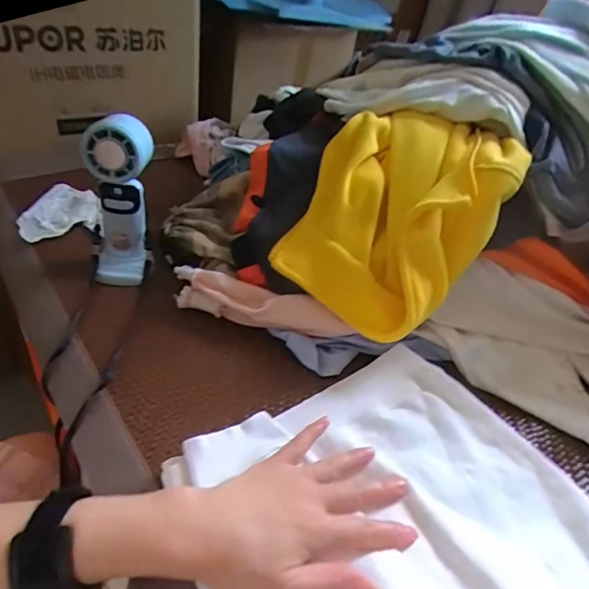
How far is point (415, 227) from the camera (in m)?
0.434
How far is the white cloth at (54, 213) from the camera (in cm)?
58.4
